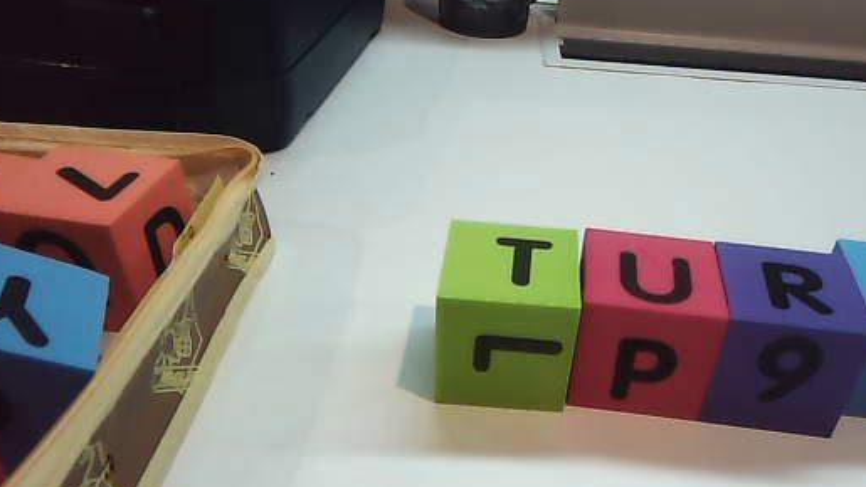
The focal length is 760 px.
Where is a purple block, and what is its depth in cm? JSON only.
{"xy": [802, 335], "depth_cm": 25.8}
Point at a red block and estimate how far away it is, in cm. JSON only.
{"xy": [656, 314], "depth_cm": 25.8}
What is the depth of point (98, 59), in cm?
37.7
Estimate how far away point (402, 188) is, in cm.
40.8
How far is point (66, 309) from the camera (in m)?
0.232
